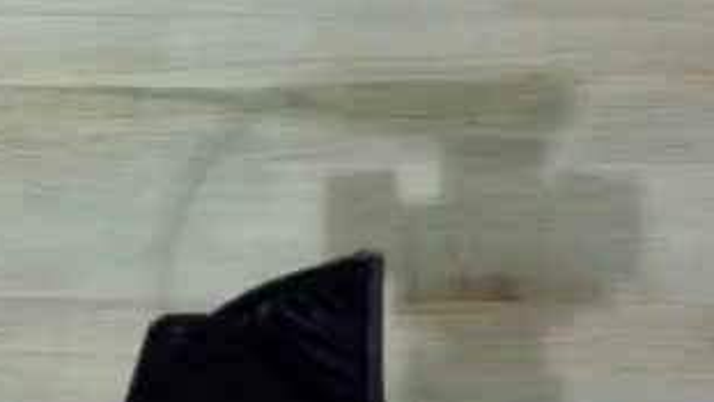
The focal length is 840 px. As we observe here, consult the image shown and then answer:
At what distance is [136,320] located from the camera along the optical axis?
555 mm

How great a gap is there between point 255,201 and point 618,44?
258mm

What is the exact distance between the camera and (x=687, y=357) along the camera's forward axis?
1.771 ft

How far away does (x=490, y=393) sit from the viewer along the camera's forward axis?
0.546 metres

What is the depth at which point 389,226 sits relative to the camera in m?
0.549

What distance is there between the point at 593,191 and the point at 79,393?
0.365 meters

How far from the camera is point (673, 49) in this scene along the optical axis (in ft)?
1.778

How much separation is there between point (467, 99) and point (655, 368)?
0.708ft

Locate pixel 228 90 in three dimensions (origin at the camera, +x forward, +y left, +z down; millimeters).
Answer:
(554, 84, -72)

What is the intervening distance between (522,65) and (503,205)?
9.2 cm

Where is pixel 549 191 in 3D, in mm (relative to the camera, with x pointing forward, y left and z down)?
(544, -127, -6)

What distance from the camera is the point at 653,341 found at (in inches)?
21.29

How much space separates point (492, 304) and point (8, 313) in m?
0.321

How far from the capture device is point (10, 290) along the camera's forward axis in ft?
1.835

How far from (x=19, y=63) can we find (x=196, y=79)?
0.384ft

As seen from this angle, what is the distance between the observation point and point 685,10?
1.779ft

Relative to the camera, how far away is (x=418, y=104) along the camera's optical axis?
0.549 m

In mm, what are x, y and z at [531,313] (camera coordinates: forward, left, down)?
(545, -115, 74)
